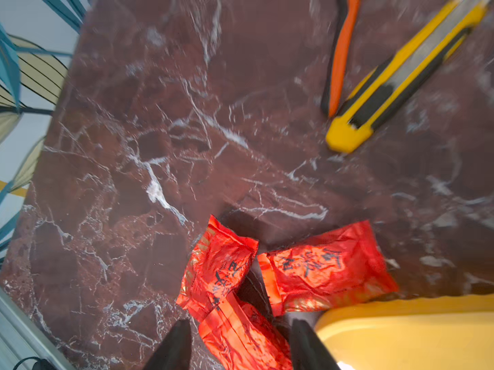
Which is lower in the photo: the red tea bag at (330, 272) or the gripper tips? the gripper tips
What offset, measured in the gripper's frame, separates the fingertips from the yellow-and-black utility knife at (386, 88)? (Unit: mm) 116 to the right / 81 up / 140 forward
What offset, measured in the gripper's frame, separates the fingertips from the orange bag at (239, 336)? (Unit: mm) 1 to the left / 100 down / 67 forward
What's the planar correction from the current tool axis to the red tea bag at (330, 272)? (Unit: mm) 71 to the right / 41 down
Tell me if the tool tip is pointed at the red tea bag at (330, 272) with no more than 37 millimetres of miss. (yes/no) no
